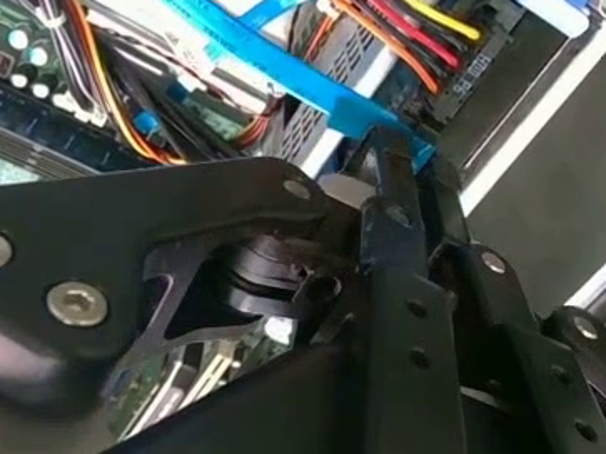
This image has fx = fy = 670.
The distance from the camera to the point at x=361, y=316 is 8.8 centimeters.
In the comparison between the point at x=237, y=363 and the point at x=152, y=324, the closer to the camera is the point at x=152, y=324.
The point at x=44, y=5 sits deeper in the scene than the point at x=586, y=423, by 13.8 centimeters.
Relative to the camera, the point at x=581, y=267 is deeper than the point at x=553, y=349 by 8.5 centimeters.
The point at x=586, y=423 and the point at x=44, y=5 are 20.8 centimeters apart.
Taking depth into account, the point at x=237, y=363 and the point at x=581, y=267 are 24.2 centimeters apart.
